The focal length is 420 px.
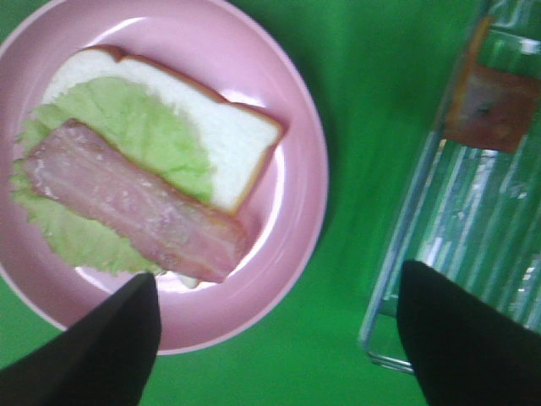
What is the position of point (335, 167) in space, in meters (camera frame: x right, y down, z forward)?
(0.039, -0.011, 0.251)

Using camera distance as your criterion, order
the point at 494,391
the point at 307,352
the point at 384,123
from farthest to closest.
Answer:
1. the point at 307,352
2. the point at 384,123
3. the point at 494,391

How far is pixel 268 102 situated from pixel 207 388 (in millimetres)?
191

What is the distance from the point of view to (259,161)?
0.233 meters

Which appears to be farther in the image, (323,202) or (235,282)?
(235,282)

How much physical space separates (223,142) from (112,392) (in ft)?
0.517

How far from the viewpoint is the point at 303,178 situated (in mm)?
239

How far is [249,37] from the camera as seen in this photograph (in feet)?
0.721

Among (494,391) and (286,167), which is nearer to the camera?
(494,391)

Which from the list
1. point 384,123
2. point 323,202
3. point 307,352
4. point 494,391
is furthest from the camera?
point 307,352

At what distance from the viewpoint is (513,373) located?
68mm

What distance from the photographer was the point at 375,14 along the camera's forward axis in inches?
9.28

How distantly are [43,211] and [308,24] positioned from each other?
189 millimetres

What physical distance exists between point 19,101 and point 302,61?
168mm

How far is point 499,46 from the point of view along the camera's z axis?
9.11 inches

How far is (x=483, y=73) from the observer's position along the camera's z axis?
0.760ft

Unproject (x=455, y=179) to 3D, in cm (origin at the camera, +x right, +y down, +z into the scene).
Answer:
(10.7, -0.4, 24.5)

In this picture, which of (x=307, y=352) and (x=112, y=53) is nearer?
(x=112, y=53)

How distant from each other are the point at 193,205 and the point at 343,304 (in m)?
0.112

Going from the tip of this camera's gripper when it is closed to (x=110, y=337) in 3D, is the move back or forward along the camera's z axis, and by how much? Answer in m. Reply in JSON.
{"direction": "back", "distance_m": 0.033}

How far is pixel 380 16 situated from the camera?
236 millimetres

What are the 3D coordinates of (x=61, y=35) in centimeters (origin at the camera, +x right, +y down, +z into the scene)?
(-11.7, -8.5, 23.9)

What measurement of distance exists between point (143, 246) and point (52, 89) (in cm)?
10.2

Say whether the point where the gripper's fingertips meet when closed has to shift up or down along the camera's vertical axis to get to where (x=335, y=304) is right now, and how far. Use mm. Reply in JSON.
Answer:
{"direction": "down", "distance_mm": 42}

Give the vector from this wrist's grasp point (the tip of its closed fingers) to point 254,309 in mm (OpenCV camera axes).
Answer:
(-9, 40, 124)

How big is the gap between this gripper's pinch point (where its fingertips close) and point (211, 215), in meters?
0.121

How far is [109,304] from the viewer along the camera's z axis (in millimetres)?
97
